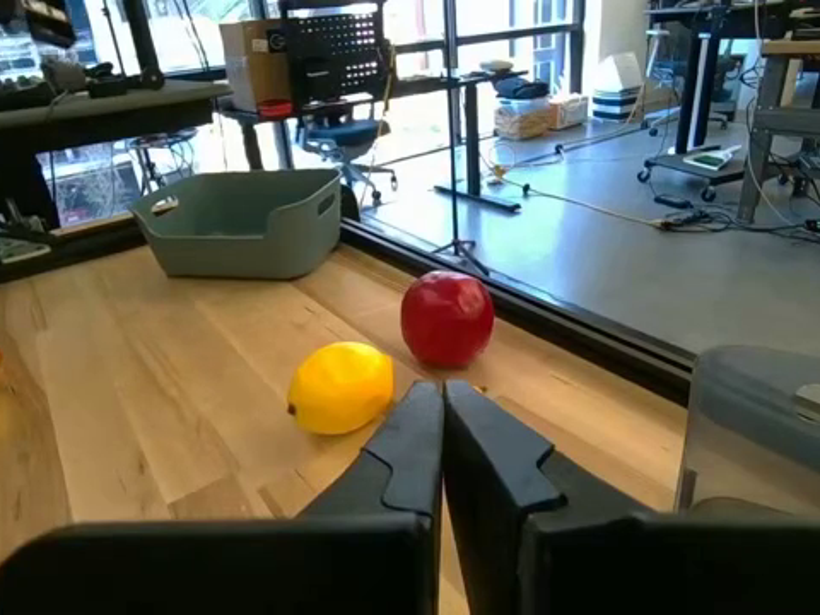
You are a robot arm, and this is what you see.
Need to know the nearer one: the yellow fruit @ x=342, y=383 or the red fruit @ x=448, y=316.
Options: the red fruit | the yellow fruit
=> the yellow fruit
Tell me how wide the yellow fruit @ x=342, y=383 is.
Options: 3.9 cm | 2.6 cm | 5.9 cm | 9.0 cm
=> 5.9 cm
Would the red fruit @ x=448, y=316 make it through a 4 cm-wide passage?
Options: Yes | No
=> No
